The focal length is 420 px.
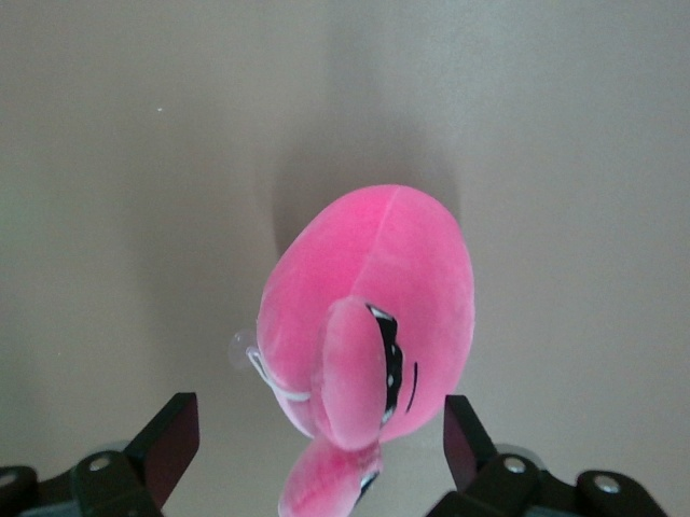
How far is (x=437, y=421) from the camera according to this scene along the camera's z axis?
0.373 metres

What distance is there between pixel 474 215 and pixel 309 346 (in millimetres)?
172

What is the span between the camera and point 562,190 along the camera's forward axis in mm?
299

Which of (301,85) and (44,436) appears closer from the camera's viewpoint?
(301,85)

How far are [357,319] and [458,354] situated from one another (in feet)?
0.286

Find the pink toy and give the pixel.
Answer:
(378, 302)

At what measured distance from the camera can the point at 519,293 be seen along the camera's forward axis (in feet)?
1.071

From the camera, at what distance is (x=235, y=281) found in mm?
361

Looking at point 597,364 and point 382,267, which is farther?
point 597,364

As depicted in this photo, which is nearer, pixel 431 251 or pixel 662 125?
pixel 431 251

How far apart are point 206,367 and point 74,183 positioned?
7.83 inches

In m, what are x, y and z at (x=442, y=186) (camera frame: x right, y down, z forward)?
(0.070, -0.057, 0.311)

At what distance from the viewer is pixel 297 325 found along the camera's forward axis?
217 millimetres

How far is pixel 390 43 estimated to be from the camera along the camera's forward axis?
11.29 inches

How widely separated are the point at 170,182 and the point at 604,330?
36.7 centimetres

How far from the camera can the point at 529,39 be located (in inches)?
10.76

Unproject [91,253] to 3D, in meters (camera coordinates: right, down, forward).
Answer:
(-0.232, -0.009, 0.374)

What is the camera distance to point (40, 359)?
0.420m
